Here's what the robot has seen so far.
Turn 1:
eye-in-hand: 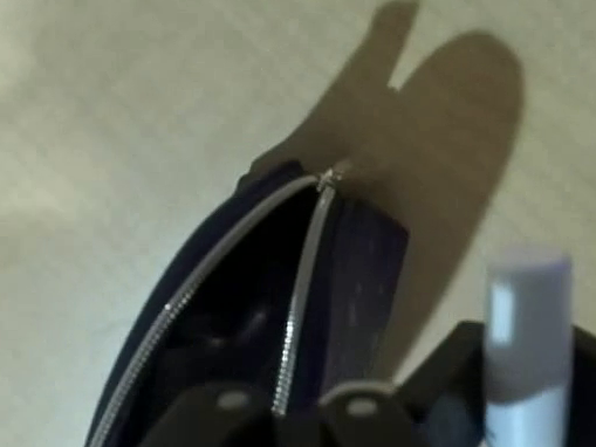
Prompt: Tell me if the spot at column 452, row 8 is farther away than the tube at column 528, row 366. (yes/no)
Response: Yes.

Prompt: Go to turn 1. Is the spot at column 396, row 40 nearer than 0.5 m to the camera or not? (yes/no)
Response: Yes.

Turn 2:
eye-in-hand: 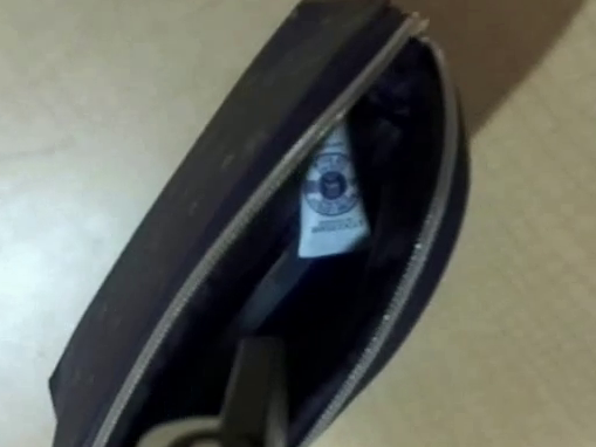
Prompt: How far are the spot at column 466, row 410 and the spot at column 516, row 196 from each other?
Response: 0.091 m.

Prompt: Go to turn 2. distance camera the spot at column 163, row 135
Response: 0.304 m.

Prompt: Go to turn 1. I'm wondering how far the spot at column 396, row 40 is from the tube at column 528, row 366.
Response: 0.156 m.

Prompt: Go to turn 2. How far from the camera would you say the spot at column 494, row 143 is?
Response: 0.300 m.

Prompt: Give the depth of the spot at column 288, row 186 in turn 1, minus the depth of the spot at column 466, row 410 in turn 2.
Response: -0.096 m.

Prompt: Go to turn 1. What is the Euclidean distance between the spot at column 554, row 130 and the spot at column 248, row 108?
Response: 0.102 m.

